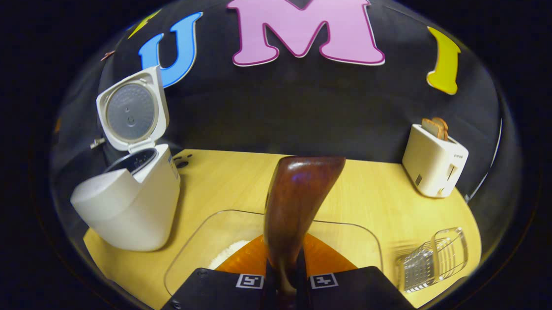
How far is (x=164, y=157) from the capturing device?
294 millimetres

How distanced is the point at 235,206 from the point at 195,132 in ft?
1.202

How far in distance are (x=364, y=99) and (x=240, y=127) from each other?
1.266ft

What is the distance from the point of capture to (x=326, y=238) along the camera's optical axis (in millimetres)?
237

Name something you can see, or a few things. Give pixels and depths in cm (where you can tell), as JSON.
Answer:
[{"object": "chopstick holder", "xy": [432, 261]}, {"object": "clear tray", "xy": [196, 261]}, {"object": "rice cooker", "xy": [130, 202]}, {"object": "white toaster", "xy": [434, 159]}, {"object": "desk", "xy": [368, 196], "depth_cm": 32.0}, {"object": "wooden spoon", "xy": [297, 207], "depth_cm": 7.0}]

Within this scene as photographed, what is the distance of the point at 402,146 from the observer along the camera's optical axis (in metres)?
0.400

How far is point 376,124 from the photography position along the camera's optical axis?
383mm

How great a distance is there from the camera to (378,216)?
25.7cm

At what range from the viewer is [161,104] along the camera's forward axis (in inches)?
11.17

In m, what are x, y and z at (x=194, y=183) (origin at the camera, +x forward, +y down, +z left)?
(0.443, 0.095, 0.257)

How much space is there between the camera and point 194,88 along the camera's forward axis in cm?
39.7

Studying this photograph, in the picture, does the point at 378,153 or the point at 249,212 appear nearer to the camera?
the point at 249,212

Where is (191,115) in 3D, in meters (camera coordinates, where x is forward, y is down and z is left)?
(0.478, -0.162, 0.292)

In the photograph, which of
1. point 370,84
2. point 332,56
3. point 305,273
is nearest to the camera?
point 305,273

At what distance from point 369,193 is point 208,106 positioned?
0.544 m

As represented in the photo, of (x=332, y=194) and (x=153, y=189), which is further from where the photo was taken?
(x=332, y=194)

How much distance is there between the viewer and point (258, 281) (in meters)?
0.057

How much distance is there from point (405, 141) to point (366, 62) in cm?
31.5
